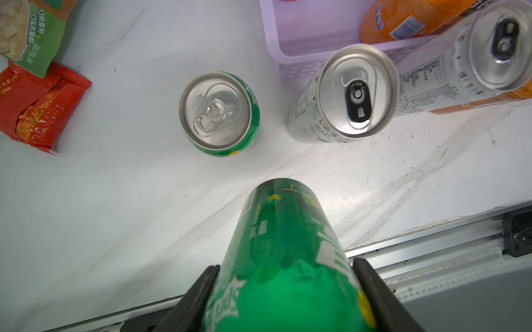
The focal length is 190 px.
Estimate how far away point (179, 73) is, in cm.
23.5
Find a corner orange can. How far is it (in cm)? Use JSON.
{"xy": [396, 20], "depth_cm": 18.6}
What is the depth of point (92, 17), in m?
0.220
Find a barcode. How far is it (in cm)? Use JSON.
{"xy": [411, 26], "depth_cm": 18.1}
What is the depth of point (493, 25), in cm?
12.1
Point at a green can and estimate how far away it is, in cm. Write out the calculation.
Location: (219, 107)
Edge pixels: (181, 124), (257, 104)
Apparent size = sqrt((257 - 181)^2 + (124 - 104)^2) = 79 px
Real size ≈ 5.8 cm
Distance = focal length * real size / apparent size = 190 * 5.8 / 79 = 13.9 cm
